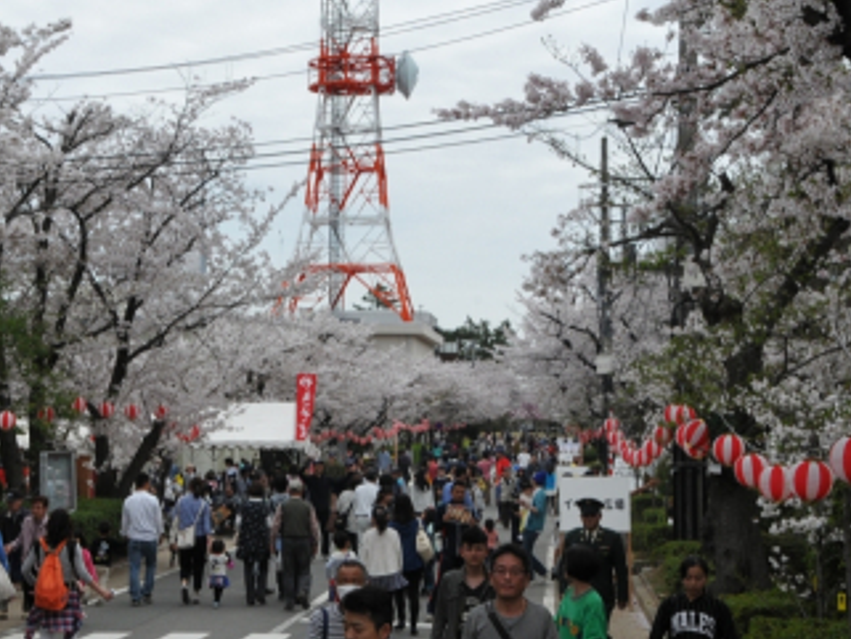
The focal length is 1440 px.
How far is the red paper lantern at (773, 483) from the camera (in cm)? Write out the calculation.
Endpoints: (776, 464), (776, 503)
Physical span ≈ 30.5 cm
Span in pixels = 503 - 464 = 39 px
Depth = focal length · physical span / span in pixels = 1440 · 30.5 / 39 = 1126.2 cm
